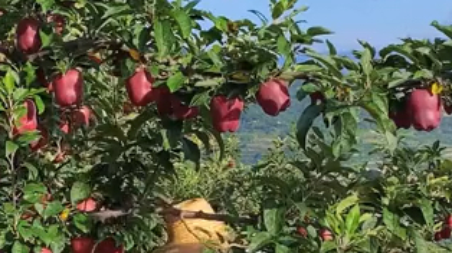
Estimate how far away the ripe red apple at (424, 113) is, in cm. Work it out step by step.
Opposite edges: (424, 88), (424, 132)
Actual size: about 12.5 cm
Size in the image = 132 - 88 = 44 px
Focal length: about 1040 px
Depth = focal length * actual size / size in the image = 1040 * 12.5 / 44 = 295.5 cm
